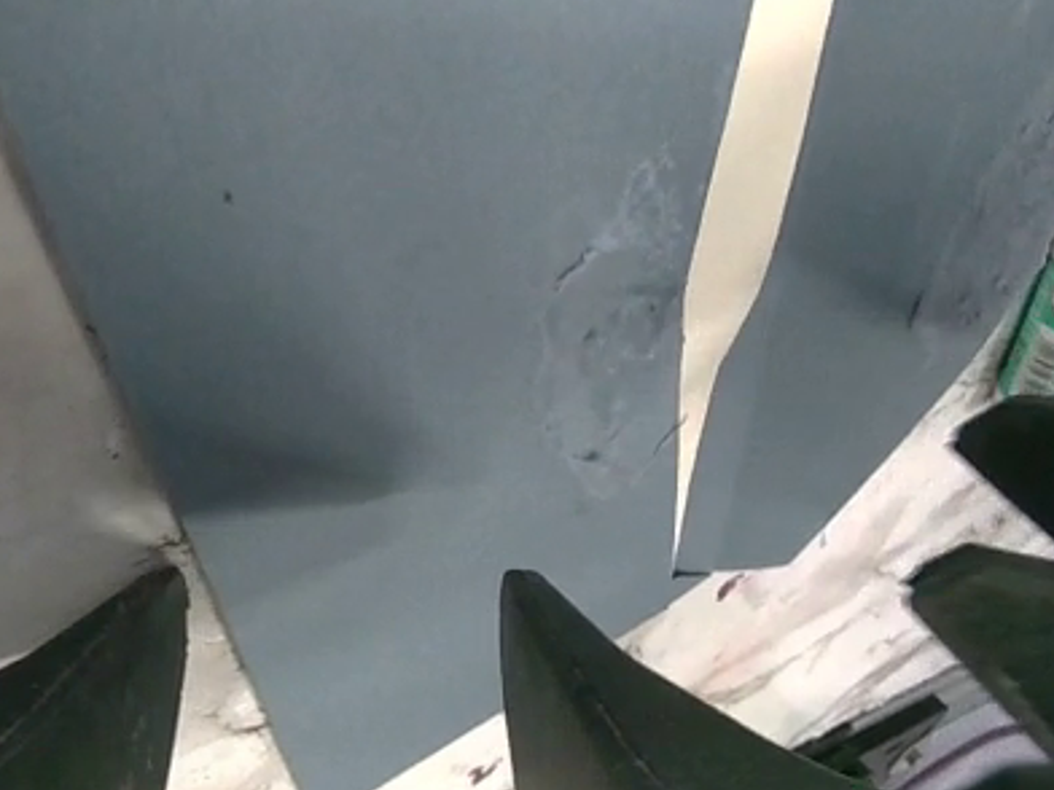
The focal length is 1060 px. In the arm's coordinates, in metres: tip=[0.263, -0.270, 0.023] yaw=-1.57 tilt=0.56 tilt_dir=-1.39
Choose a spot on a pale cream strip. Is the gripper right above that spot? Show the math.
Pale cream strip: at (764, 184)
Where the gripper would land: (299, 544)
Offset right in the picture: about 0.084 m
Offset up in the picture: about 0.034 m
Picture right, in the arm's axes = (cos(yaw), sin(yaw)) = (cos(-1.57), sin(-1.57)) = (0.001, -1.000)
Picture up, in the arm's axes = (-sin(yaw), cos(yaw)) = (1.000, 0.001)
Move = offset right * picture right + offset up * picture up = 0.084 * (0.001, -1.000) + 0.034 * (1.000, 0.001) = (0.034, -0.084) m
Goal = tip + move = (0.263, -0.270) + (0.034, -0.084) = (0.297, -0.354) m
Distance to move = sqrt(0.034^2 + (-0.084)^2) = 0.091 m
Lined up (within 0.02 m)? 0.091 >= 0.02, so no
